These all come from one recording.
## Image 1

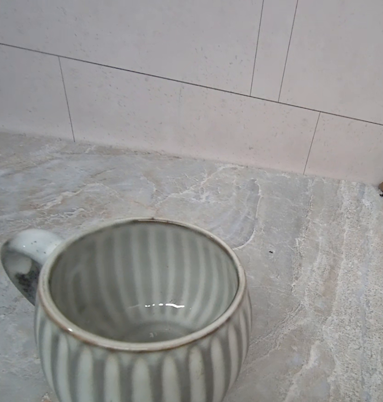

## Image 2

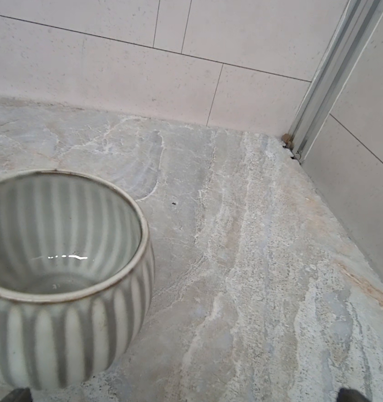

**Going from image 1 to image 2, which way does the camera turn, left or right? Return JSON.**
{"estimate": "right"}

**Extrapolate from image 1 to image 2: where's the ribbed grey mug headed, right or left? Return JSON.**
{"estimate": "left"}

